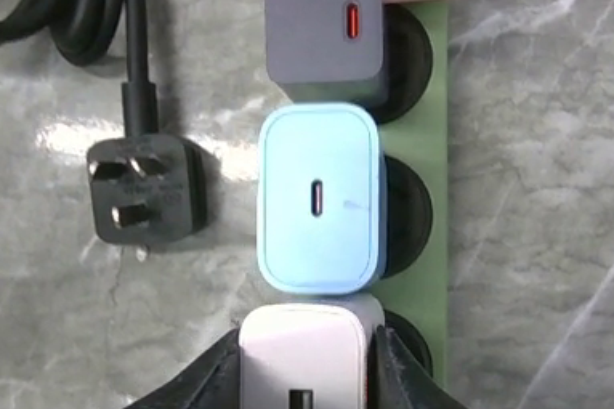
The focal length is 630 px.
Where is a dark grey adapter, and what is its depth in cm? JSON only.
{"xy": [324, 36], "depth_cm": 14.8}
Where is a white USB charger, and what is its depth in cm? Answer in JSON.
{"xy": [307, 371], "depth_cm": 12.9}
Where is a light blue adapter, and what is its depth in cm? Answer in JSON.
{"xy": [321, 201], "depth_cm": 14.2}
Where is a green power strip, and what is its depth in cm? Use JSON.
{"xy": [432, 275], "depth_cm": 18.3}
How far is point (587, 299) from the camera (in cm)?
20.6
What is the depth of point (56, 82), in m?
0.23
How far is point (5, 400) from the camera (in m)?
0.23
